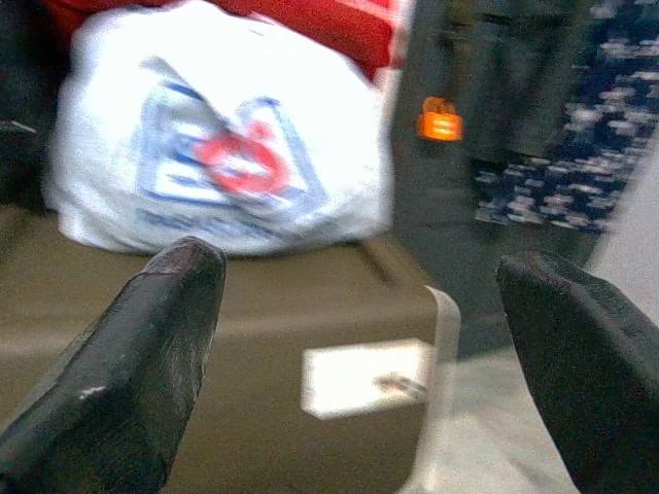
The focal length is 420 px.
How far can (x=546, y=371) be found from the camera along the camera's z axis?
0.081 meters

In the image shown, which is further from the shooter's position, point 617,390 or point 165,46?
point 165,46

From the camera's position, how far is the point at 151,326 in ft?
0.207

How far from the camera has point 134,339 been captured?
0.061 m

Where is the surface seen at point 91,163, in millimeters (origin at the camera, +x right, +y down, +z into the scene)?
(-200, -70, 355)

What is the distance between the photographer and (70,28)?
0.420 m

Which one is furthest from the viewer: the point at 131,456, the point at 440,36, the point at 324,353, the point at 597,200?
the point at 597,200

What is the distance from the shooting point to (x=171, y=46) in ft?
1.241

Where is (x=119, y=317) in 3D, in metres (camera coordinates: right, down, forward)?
(-0.032, 0.011, 0.064)

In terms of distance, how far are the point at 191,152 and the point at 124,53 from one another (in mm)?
114

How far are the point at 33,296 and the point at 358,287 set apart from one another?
269 mm

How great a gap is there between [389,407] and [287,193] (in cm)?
21.3

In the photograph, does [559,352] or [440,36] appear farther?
[440,36]

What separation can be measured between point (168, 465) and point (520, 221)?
1120 mm

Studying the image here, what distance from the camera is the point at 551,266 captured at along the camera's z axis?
86 millimetres

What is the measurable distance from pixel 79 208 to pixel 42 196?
69 mm

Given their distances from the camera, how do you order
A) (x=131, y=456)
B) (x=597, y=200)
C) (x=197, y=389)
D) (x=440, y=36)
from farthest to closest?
(x=597, y=200) > (x=440, y=36) > (x=197, y=389) > (x=131, y=456)

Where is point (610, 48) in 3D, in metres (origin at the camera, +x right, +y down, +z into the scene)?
(0.590, -0.411, 0.874)

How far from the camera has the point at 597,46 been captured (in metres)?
0.864

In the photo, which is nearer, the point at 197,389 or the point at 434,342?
the point at 197,389

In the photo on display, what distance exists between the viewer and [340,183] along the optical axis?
1.393 ft

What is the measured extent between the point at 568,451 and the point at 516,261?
3.9 centimetres

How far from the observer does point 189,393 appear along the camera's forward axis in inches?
3.09
